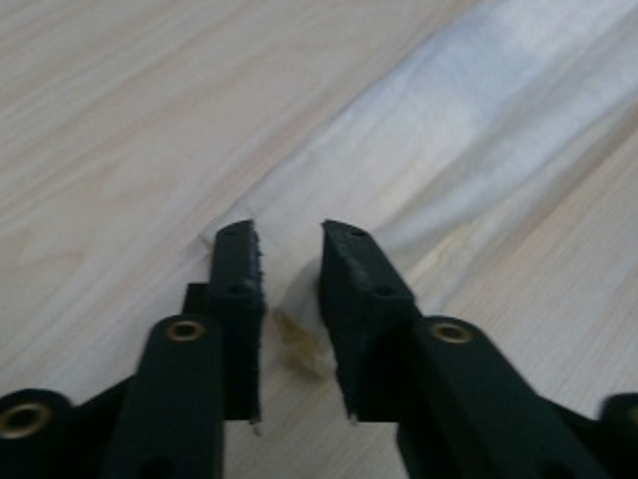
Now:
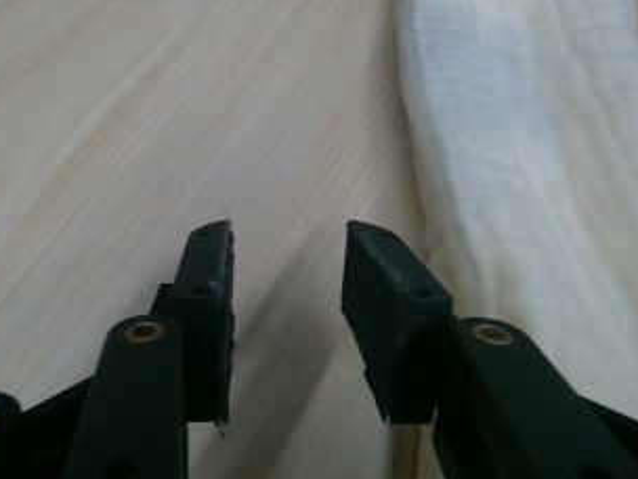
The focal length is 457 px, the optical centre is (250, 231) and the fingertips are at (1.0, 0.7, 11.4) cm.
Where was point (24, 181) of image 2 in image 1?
[187, 189]
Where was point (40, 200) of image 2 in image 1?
[199, 206]
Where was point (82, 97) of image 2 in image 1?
[242, 127]
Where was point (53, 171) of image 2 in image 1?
[211, 184]
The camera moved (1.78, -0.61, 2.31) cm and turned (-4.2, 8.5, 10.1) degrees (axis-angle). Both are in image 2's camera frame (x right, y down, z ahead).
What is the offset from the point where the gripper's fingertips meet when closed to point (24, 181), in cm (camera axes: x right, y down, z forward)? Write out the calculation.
In image 1: (187, 189)
Lens distortion: small
Without the rotation = (187, 189) rotated by (4.2, -8.5, -10.1) degrees = (106, 171)
Disparity in x = 106 - 24 = 82 px
Pixels from centre = 106 - 250 = -144 px
Depth = (focal length * move right - pixels from centre * move ahead) / disparity = (457 * 1.78 - (-144) * 2.31) / 82 = (813.46 - (-332.64)) / 82 = 1146.1 / 82 = 14.0 cm
Right of the camera = (x - centre x) * depth / focal length = (24 - 250) * 14.0 / 457 = -6.9 cm
Down from the camera = (y - centre y) * depth / focal length = (181 - 231) * 14.0 / 457 = -1.5 cm
From the fingertips = (right, down, depth) - fingertips = (-6.9, -1.5, 14.0) - (1.0, 0.7, 11.4) = (-7.9, -2.2, 2.6) cm
Would closing now pinch that exact spot? no
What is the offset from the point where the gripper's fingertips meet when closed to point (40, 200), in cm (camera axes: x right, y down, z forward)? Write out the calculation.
In image 1: (199, 206)
Lens distortion: small
Without the rotation = (199, 206) rotated by (4.2, -8.5, -10.1) degrees = (122, 187)
Disparity in x = 122 - 40 = 82 px
Pixels from centre = 122 - 250 = -128 px
Depth = (focal length * move right - pixels from centre * move ahead) / disparity = (457 * 1.78 - (-128) * 2.31) / 82 = (813.46 - (-295.68)) / 82 = 1109.14 / 82 = 13.5 cm
Right of the camera = (x - centre x) * depth / focal length = (40 - 250) * 13.5 / 457 = -6.2 cm
Down from the camera = (y - centre y) * depth / focal length = (200 - 231) * 13.5 / 457 = -0.9 cm
From the fingertips = (right, down, depth) - fingertips = (-6.2, -0.9, 13.5) - (1.0, 0.7, 11.4) = (-7.2, -1.6, 2.1) cm
Would closing now pinch that exact spot? no
